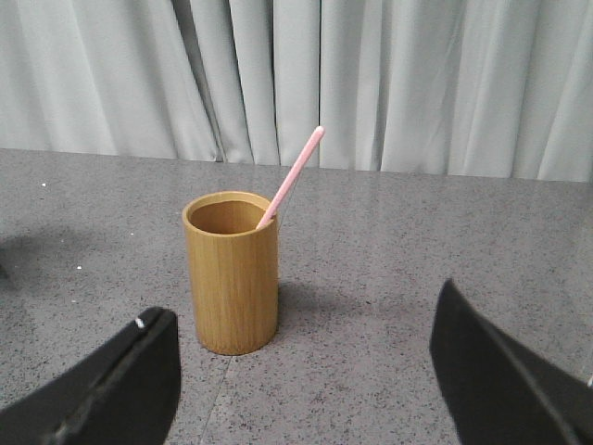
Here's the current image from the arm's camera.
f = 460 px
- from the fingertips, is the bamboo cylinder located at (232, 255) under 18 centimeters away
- No
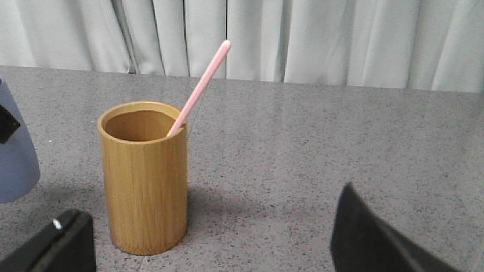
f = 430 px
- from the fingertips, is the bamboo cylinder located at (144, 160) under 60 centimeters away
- Yes
